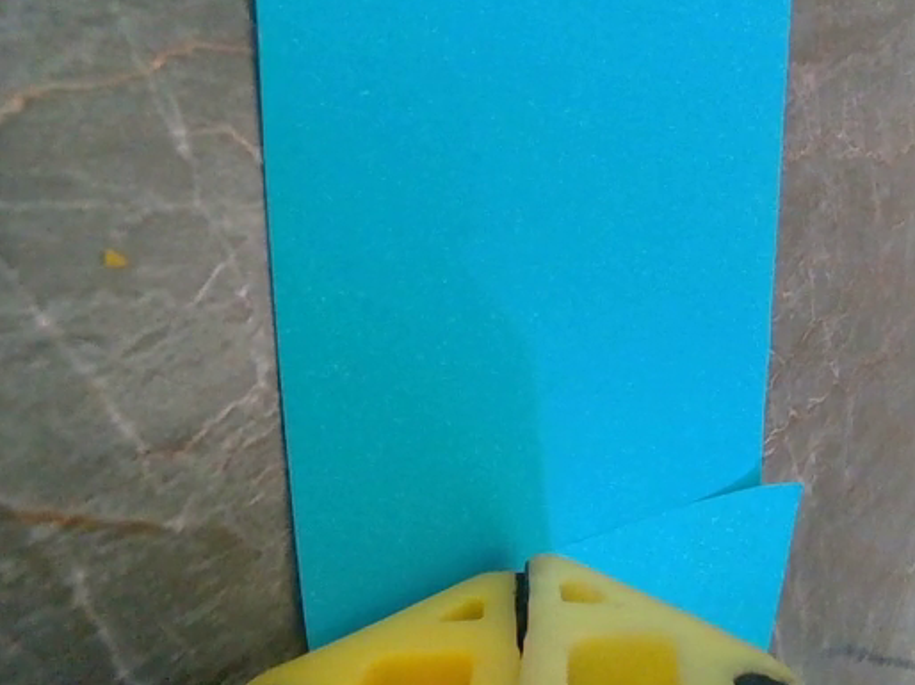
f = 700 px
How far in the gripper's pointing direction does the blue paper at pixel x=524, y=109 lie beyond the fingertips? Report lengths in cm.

2.3cm

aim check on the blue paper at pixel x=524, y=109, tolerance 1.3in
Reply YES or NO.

NO

